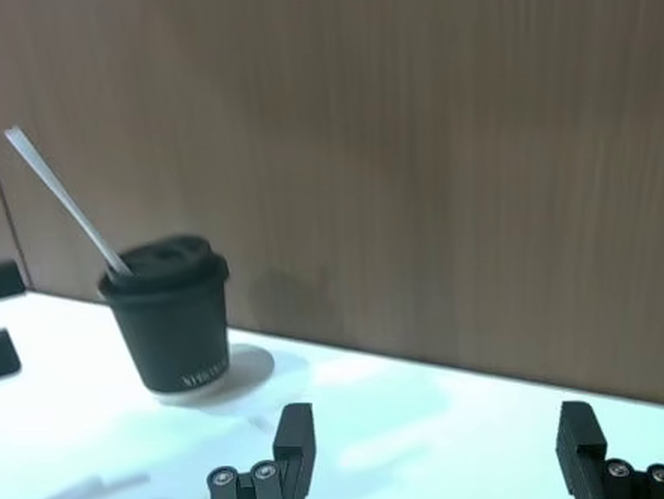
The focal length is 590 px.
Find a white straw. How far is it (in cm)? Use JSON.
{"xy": [17, 139], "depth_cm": 31.7}
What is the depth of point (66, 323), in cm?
56.1
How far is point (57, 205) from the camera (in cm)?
56.4
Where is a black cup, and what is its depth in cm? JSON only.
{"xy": [167, 305], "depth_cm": 38.9}
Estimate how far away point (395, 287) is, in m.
0.46
